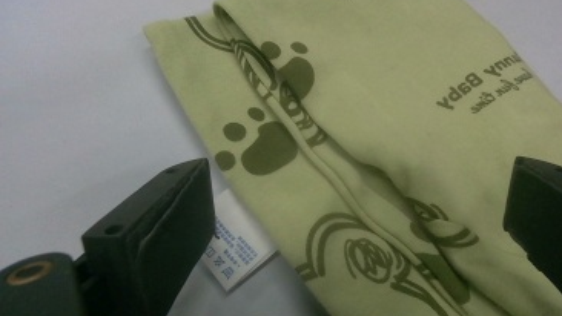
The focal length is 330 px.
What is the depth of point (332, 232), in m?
0.105
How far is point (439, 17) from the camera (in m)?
0.148
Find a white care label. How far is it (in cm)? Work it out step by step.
Location: (234, 256)
Opposite edges: (202, 260), (251, 221)
Apparent span = sqrt((251 - 202)**2 + (260 - 221)**2) = 63 px
Actual span ~ 1.9 cm
Distance = focal length * actual span / apparent span = 330 * 1.9 / 63 = 10.0 cm
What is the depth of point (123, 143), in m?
0.114
